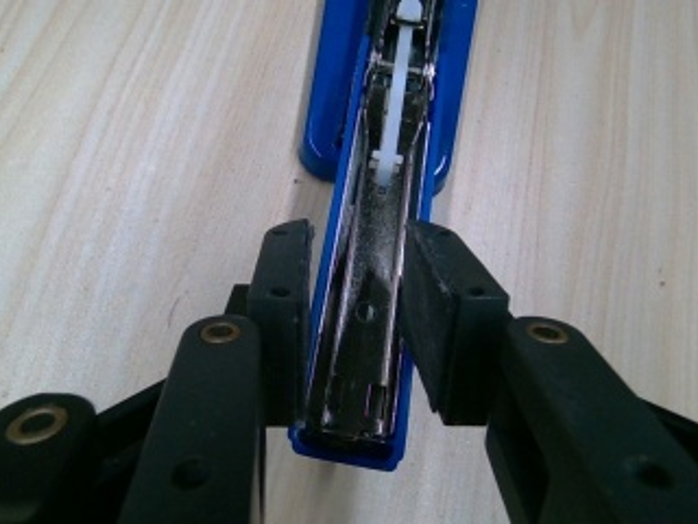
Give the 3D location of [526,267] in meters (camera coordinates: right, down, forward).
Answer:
(0.057, 0.002, 0.156)

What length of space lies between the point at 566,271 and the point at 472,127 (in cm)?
5.9

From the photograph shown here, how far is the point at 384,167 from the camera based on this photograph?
0.111m

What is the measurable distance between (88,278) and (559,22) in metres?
0.200

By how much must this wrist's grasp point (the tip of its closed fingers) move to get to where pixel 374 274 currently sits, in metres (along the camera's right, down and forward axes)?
(0.001, 0.001, -0.010)

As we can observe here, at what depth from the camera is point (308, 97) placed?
0.543 ft

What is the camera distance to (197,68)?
0.163 meters

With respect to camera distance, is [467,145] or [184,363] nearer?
[184,363]

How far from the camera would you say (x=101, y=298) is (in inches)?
5.27

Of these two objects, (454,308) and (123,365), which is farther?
(123,365)

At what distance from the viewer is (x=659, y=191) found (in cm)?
17.5

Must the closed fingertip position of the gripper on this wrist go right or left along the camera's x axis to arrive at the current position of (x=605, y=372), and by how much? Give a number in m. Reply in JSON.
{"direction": "right", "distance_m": 0.031}

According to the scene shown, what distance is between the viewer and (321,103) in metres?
0.154

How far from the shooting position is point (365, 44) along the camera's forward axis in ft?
0.444

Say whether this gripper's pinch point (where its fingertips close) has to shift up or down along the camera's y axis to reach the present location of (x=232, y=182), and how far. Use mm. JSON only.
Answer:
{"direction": "up", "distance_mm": 28}

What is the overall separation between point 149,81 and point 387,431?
0.454 feet

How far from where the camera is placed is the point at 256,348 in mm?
70

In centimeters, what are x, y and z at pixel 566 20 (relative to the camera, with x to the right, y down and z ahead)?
(8.8, -9.8, 19.6)

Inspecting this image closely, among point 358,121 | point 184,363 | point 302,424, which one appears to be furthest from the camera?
point 358,121

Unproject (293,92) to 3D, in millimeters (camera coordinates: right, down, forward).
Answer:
(-20, -59, 165)

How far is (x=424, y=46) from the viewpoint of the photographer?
0.437ft

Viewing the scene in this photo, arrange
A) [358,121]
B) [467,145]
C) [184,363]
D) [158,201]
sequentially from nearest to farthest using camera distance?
1. [184,363]
2. [358,121]
3. [158,201]
4. [467,145]

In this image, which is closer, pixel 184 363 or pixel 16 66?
pixel 184 363

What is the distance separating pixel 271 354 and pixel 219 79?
11.9 centimetres

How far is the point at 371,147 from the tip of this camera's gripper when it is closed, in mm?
30

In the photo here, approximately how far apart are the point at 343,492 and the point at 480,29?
173mm
